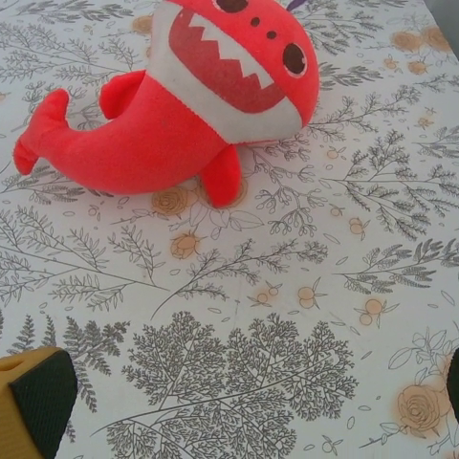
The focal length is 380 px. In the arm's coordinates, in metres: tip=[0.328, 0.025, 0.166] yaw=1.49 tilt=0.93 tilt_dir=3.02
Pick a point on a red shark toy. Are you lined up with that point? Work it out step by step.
Red shark toy: at (230, 76)
Where the gripper would land if lowered vertically: (250, 397)
Gap right in the picture: about -0.016 m
Gap up in the picture: about 0.182 m
Picture right, in the arm's axes = (cos(yaw), sin(yaw)) = (cos(1.49), sin(1.49)) = (0.081, 0.997)
Picture up, in the arm's axes = (-sin(yaw), cos(yaw)) = (-0.997, 0.081)
Move = gap right * picture right + gap up * picture up = -0.016 * (0.081, 0.997) + 0.182 * (-0.997, 0.081) = (-0.183, -0.001) m
Goal = tip + move = (0.328, 0.025) + (-0.183, -0.001) = (0.145, 0.024) m
Distance to move = sqrt((-0.183)^2 + (-0.001)^2) = 0.183 m
Lined up (within 0.02 m)? 0.183 >= 0.02, so no
